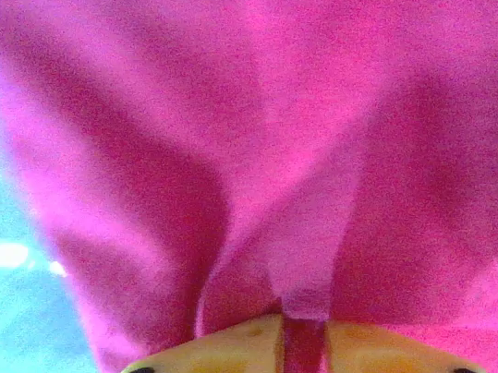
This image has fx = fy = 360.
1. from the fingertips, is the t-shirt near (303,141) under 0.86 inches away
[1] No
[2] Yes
[1] No
